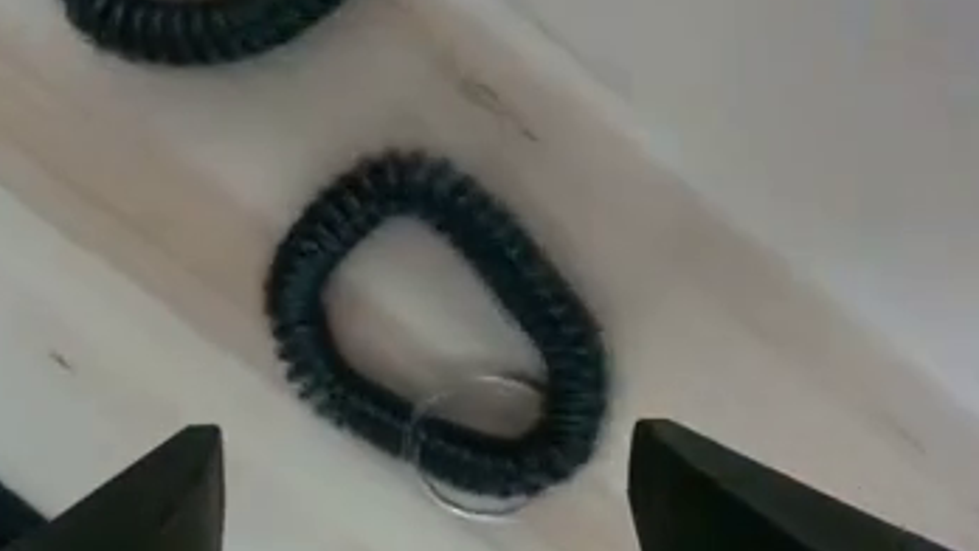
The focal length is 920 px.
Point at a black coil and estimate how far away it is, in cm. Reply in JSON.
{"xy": [403, 184], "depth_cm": 12.8}
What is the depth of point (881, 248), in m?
0.114
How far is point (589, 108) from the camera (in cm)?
11.7
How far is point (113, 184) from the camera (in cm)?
14.9
